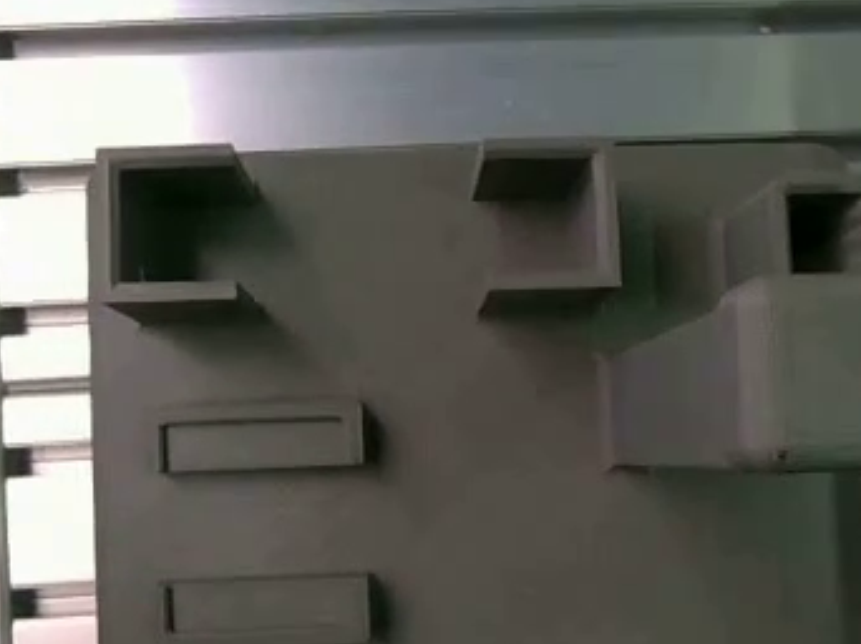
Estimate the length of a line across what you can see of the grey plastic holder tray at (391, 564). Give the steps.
Real size ≈ 21.5 cm
Edge pixels: (96, 532), (856, 514)
Size in pixels = √((856 - 96)² + (532 - 514)²) = 760 px
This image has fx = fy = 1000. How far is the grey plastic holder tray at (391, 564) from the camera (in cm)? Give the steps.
Depth = focal length · real size / size in pixels = 1000 · 21.5 / 760 = 28.3 cm
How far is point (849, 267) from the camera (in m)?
0.259
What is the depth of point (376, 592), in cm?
27.7
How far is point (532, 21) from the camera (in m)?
0.291
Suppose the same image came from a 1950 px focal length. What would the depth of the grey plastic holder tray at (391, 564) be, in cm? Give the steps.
Depth = focal length · real size / size in pixels = 1950 · 21.5 / 760 = 55.2 cm
